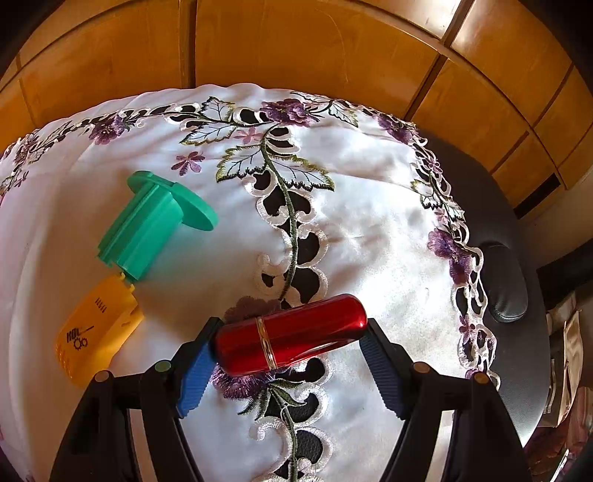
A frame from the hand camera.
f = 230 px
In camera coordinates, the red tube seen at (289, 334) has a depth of 3.7 inches.
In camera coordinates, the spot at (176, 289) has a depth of 4.7 inches.
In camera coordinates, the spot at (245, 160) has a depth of 6.6 inches.
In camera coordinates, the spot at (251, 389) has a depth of 4.1 inches.
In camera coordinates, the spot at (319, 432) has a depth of 3.8 inches.
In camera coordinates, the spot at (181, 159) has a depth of 6.2 inches.
